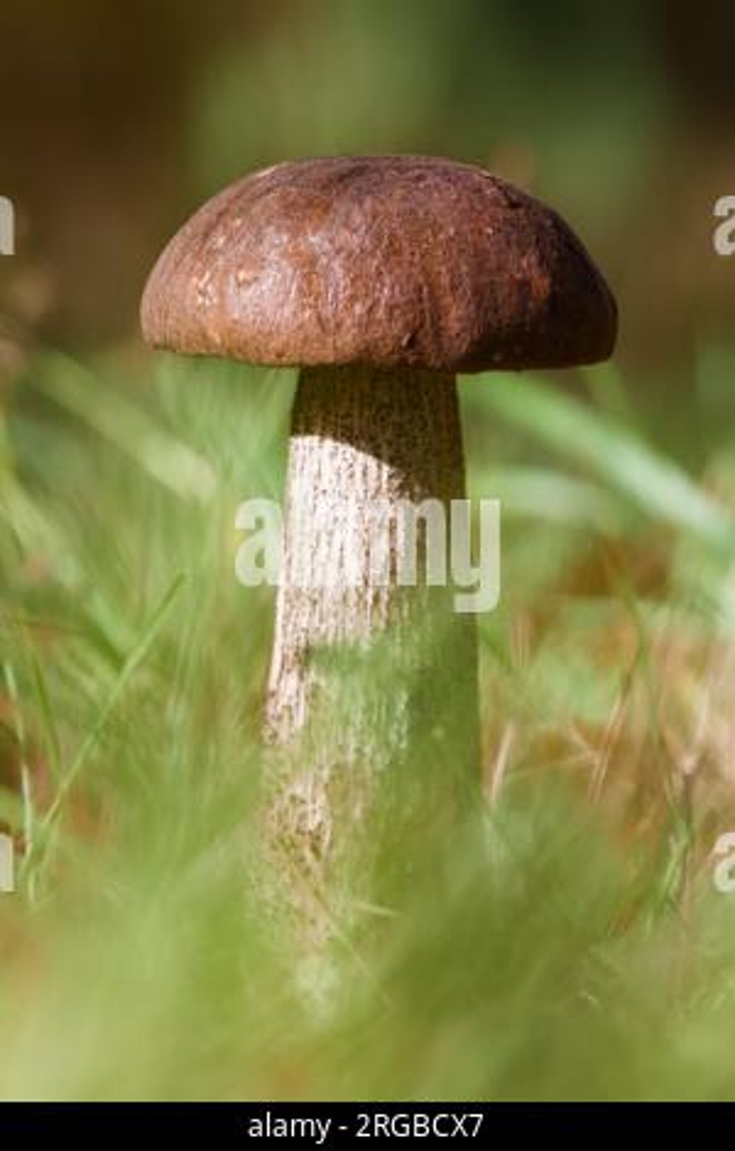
The z-distance from the camera to the mushroom is 17 inches.
The 3D distance between the brown mushroom cap at pixel (x=378, y=270) and the mushroom base at pixel (x=368, y=642) comes to 3 inches.
In this image, the depth of the mushroom base is roughly 17 inches.
